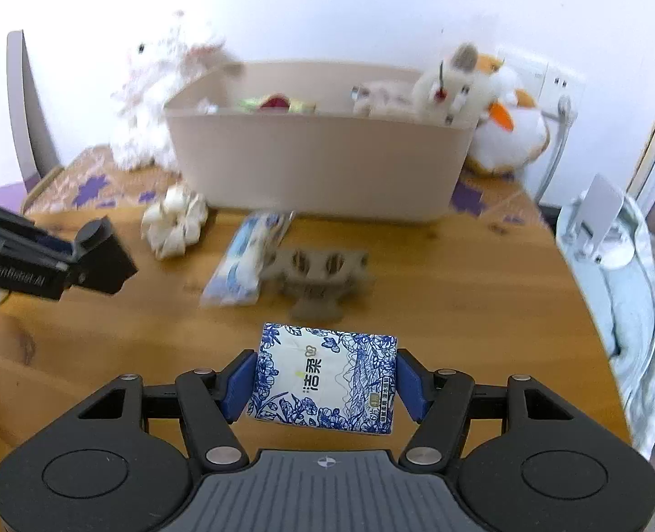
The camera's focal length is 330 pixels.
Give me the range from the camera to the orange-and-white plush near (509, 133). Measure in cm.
About 35.8 cm.
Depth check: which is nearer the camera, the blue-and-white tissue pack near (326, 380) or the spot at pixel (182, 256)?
The blue-and-white tissue pack near (326, 380).
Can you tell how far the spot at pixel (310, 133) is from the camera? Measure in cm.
About 25.4 cm.
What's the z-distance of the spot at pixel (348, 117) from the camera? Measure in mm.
About 240 mm.
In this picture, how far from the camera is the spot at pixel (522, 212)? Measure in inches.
About 14.6 in.
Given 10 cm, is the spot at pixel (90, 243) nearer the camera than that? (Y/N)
N.
